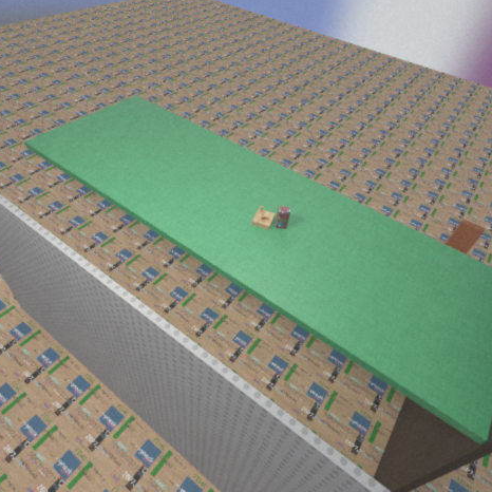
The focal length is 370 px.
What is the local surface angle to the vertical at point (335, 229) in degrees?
90 degrees.
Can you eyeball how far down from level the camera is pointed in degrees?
47 degrees.
